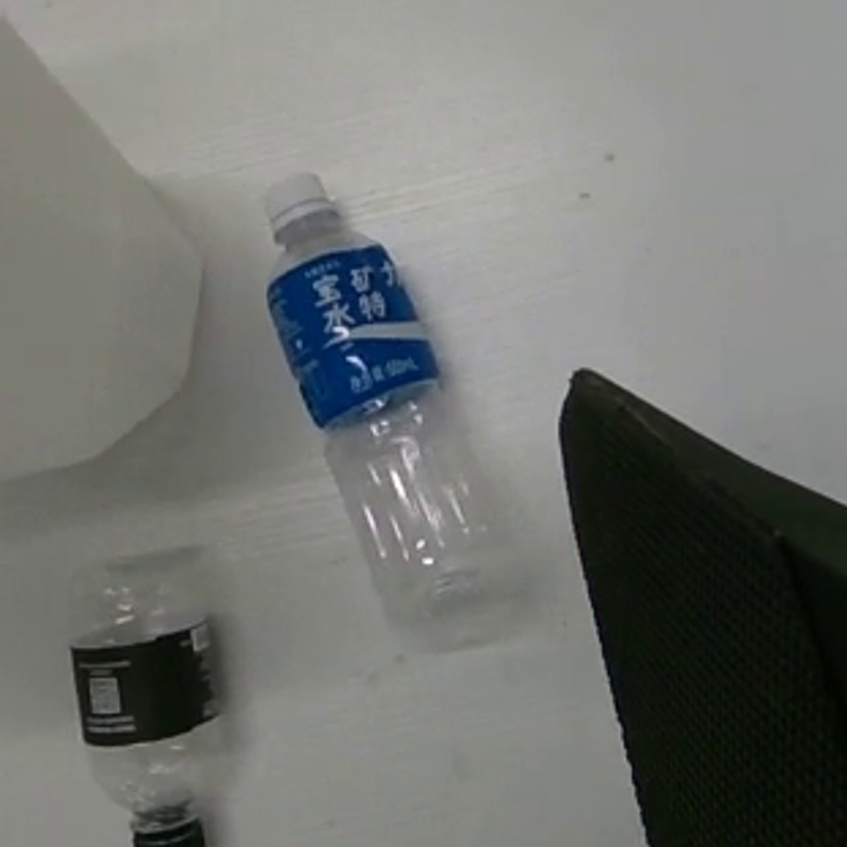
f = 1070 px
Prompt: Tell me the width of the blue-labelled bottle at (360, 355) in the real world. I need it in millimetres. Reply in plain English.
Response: In reality, the blue-labelled bottle at (360, 355) is 61 mm wide.

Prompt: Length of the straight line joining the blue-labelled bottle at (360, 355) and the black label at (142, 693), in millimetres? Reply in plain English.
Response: The black label at (142, 693) lies at a distance from the blue-labelled bottle at (360, 355) of about 176 mm.

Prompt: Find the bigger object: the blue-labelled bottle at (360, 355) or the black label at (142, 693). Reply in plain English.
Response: When the blue-labelled bottle at (360, 355) is compared to the black label at (142, 693), the one with the greater longest dimension is the blue-labelled bottle.

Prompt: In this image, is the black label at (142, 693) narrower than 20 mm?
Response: no

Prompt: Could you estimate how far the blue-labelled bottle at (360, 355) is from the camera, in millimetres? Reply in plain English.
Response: In camera coordinates, the blue-labelled bottle at (360, 355) has a depth of 464 mm.

